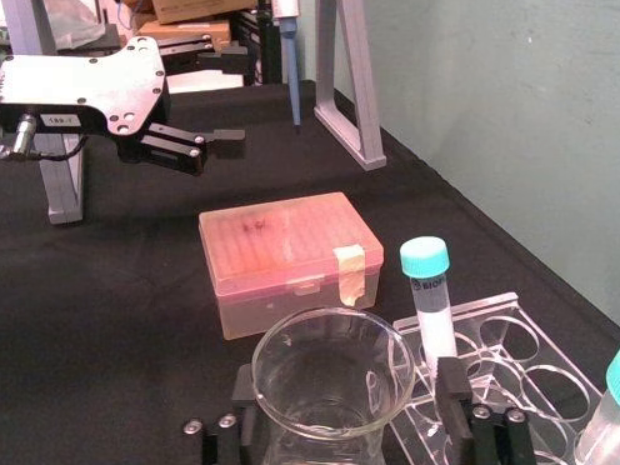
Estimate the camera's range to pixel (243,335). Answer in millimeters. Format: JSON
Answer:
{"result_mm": 340}
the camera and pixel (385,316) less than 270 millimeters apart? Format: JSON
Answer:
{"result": false}
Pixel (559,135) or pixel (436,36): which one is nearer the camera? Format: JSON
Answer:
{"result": "pixel (559,135)"}
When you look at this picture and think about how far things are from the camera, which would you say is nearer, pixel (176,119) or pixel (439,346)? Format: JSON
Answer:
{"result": "pixel (439,346)"}
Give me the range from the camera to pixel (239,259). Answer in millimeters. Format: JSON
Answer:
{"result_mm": 330}
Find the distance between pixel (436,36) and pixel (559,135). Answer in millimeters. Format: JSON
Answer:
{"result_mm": 333}
